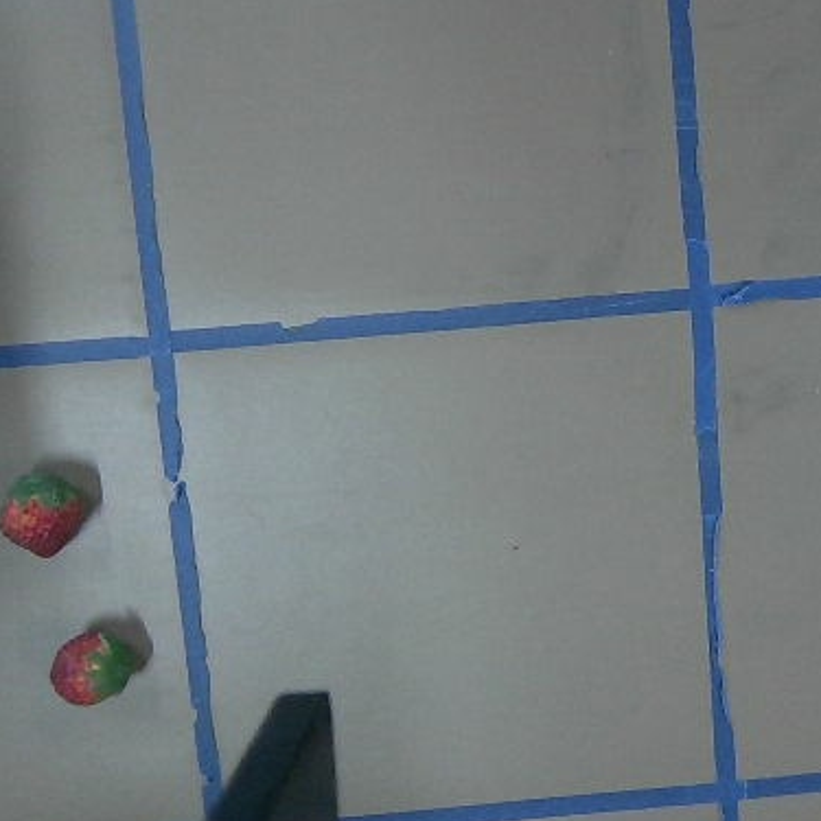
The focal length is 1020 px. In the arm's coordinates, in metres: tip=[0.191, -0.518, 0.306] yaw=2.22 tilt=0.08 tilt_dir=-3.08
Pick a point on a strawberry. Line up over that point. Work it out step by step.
Strawberry: pixel (42, 515)
Going straight down, the gripper lands at: (565, 445)
Offset right in the picture ~ -0.224 m
Offset up in the picture ~ -0.021 m
Picture right, in the arm's axes = (cos(yaw), sin(yaw)) = (cos(2.22), sin(2.22)) = (-0.605, 0.797)
Picture up, in the arm's axes = (-sin(yaw), cos(yaw)) = (-0.797, -0.605)
Move = offset right * picture right + offset up * picture up = -0.224 * (-0.605, 0.797) + (-0.021) * (-0.797, -0.605) = (0.152, -0.166) m
New position = tip + move = (0.191, -0.518) + (0.152, -0.166) = (0.343, -0.684) m
Distance to move = sqrt(0.152**2 + (-0.166)**2) = 0.225 m
Lined up to begin with (within 0.02 m)? 0.225 >= 0.02, so no
